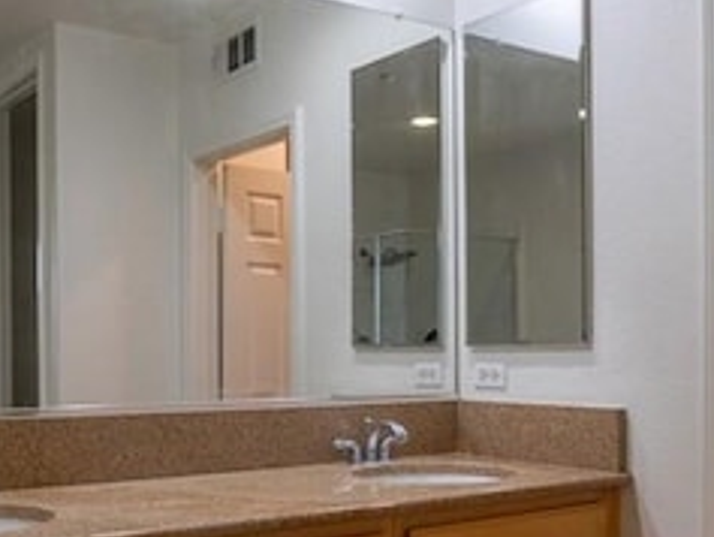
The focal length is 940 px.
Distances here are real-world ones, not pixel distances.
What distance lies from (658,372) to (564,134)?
25.8 inches

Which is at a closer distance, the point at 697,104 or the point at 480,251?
the point at 697,104

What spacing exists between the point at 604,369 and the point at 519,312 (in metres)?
0.30

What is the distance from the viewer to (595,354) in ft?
7.95

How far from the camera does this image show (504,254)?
2651mm

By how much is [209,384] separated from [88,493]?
0.50 m

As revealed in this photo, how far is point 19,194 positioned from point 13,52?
318 mm

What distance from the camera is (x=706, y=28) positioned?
2289mm

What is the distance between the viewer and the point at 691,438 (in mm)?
2209

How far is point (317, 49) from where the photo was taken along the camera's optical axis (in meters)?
2.58

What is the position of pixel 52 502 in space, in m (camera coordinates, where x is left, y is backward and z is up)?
(0.60, -1.76, -0.46)

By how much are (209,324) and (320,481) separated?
49 cm

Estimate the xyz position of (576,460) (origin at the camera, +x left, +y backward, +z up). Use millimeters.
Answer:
(-527, -2394, -478)

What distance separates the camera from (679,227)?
2.28 m

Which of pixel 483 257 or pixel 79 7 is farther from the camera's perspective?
pixel 483 257

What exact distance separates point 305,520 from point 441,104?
4.87ft

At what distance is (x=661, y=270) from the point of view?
2.31 meters

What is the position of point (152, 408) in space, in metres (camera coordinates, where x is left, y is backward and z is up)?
(0.49, -2.16, -0.33)

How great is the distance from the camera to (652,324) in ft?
7.59

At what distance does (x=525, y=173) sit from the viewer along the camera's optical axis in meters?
2.64
